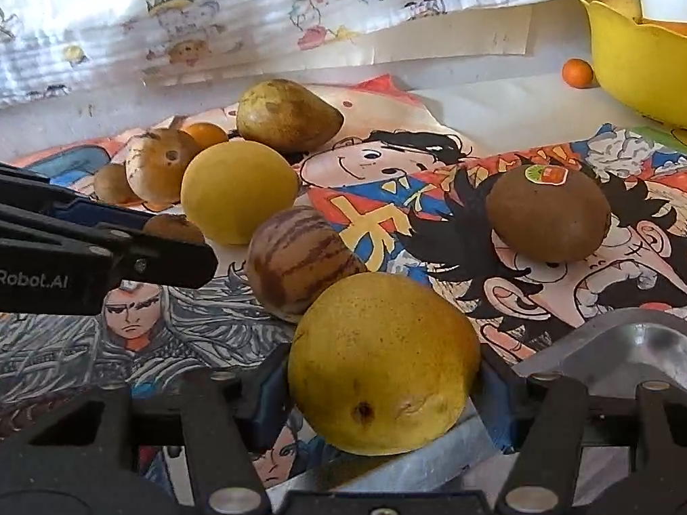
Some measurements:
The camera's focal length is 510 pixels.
If the image is cropped to the columns between its left edge and the kiwi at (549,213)'s center, is the yellow fruit at (384,360)'s center inside the crop?
Answer: yes
Would turning the camera to the left make the kiwi drift toward the edge of the frame?
Answer: yes
If they were exactly equal in size, which would fill less of the frame: the kiwi or the yellow fruit at (384,360)?
Answer: the kiwi
First claim: the kiwi is nearer the camera than the yellow fruit at (384,360). Second claim: the yellow fruit at (384,360) is nearer the camera than the kiwi. Which is true, the second claim or the first claim?
Answer: the second claim
